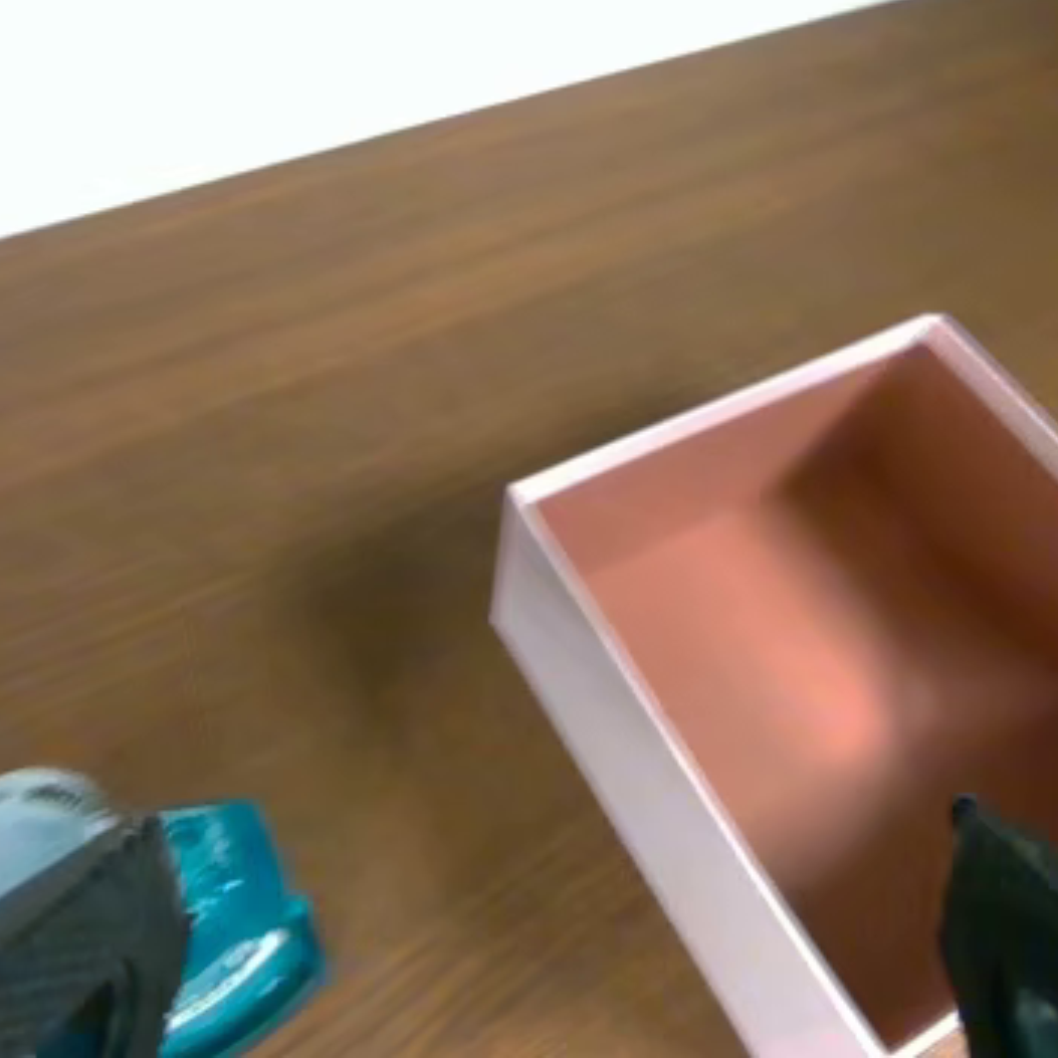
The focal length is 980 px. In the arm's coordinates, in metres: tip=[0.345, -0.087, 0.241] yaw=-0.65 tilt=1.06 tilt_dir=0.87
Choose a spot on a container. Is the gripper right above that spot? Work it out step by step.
Container: pixel (851, 616)
Going straight down, the gripper lands: below the image
Gap right in the image ≈ 0.142 m
Gap up in the image ≈ 0.172 m
Image right, in the arm's axes = (cos(yaw), sin(yaw)) = (cos(-0.65), sin(-0.65)) = (0.796, -0.605)
Image up, in the arm's axes = (-sin(yaw), cos(yaw)) = (0.605, 0.796)
Move = gap right * image right + gap up * image up = 0.142 * (0.796, -0.605) + 0.172 * (0.605, 0.796) = (0.217, 0.051) m
Target = tip + move = (0.345, -0.087) + (0.217, 0.051) = (0.562, -0.036) m
Distance to move = sqrt(0.217^2 + 0.051^2) = 0.223 m
Lined up (within 0.02 m)? 0.223 >= 0.02, so no
